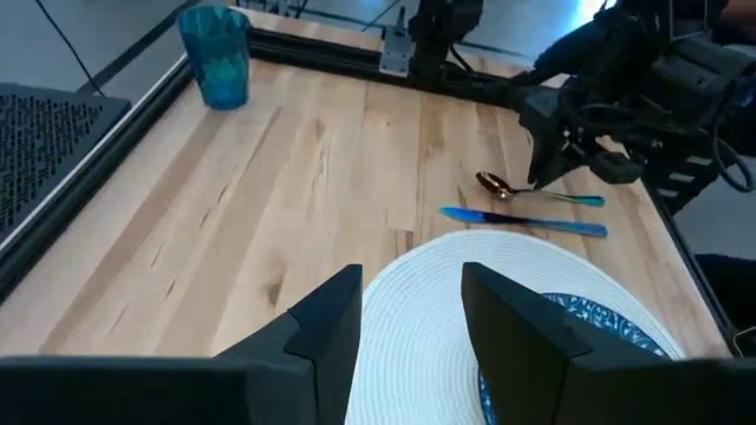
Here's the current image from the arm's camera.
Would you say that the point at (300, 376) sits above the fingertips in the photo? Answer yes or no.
no
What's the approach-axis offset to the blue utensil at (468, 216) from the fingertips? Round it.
around 36cm
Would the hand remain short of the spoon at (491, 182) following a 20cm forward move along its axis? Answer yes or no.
yes
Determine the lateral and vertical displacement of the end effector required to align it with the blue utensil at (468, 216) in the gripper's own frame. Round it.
10cm right, 11cm down
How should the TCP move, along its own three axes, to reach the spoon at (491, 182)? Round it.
14cm right, 8cm down, 42cm forward
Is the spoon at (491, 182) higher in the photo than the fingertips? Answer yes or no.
yes
